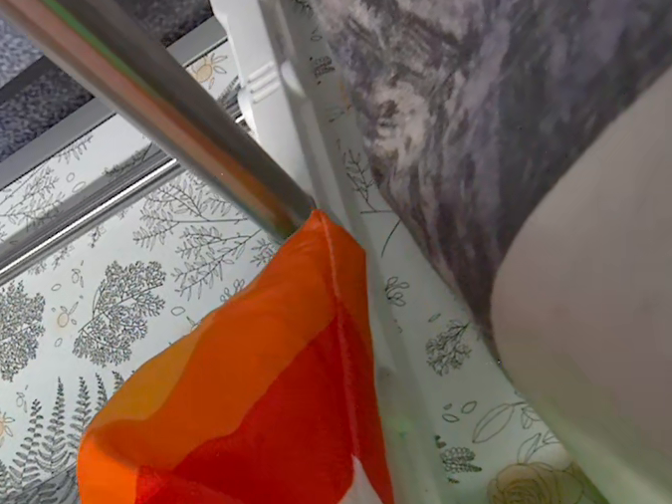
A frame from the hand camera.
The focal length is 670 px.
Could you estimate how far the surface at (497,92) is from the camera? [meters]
Its depth is about 0.169 meters.

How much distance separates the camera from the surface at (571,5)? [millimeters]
The depth is 147 millimeters.

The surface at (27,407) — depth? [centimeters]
Its depth is about 38.7 centimeters.

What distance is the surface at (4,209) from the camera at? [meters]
0.446 meters or so.

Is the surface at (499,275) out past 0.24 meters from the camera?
no

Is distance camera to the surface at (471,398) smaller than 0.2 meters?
no

